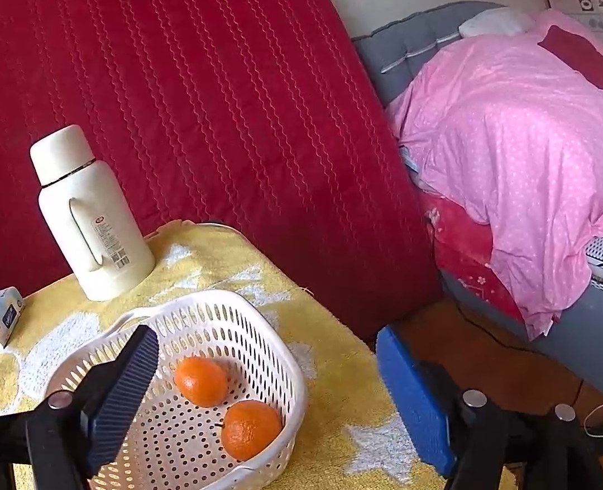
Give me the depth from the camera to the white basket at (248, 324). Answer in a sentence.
The depth is 8.6 in.
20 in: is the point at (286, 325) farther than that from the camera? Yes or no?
no
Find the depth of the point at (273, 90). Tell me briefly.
About 38.6 in from the camera.
